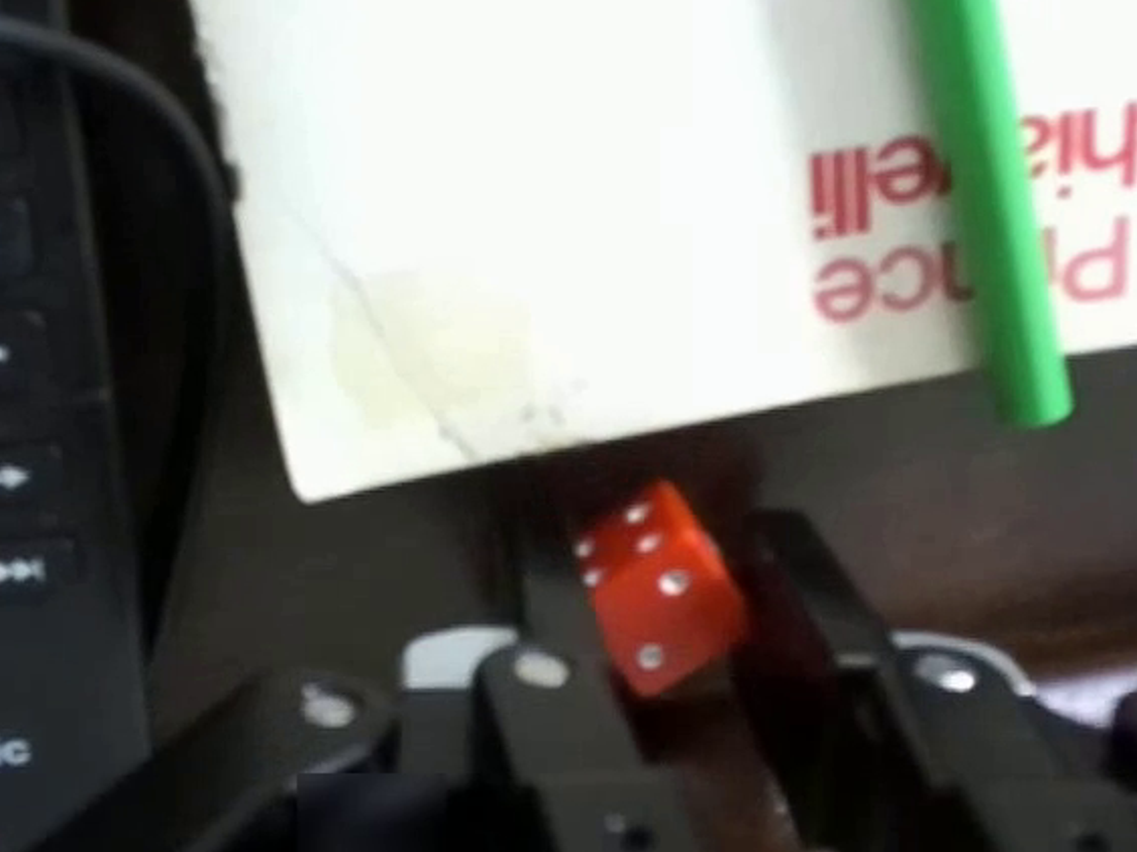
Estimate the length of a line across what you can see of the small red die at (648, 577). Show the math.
Actual span ≈ 1.9 cm
Opposite edges: (612, 515), (701, 666)
Apparent span = √((701 - 612)² + (666 - 515)²) = 175 px
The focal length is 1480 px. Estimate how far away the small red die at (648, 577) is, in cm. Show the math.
Depth = focal length · actual span / apparent span = 1480 · 1.9 / 175 = 16.1 cm
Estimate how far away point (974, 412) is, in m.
0.171
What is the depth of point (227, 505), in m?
0.170
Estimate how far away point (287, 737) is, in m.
0.114
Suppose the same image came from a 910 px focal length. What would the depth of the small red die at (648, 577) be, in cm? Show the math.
Depth = focal length · actual span / apparent span = 910 · 1.9 / 175 = 9.9 cm
